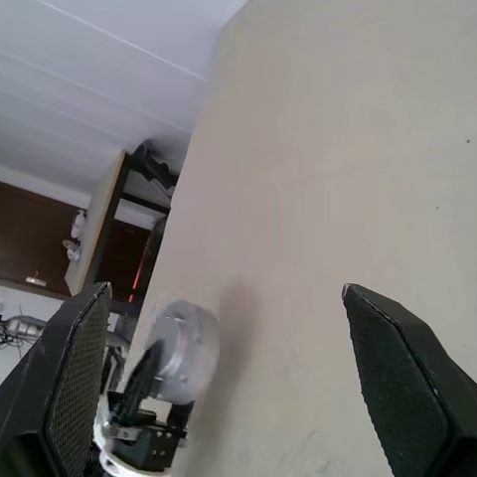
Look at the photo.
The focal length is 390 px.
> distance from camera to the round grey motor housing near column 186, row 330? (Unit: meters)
Estimated at 0.343 meters.
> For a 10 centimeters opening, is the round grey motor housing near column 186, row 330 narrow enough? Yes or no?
Yes
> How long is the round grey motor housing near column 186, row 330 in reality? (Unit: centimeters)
It measures roughly 8.9 centimeters.
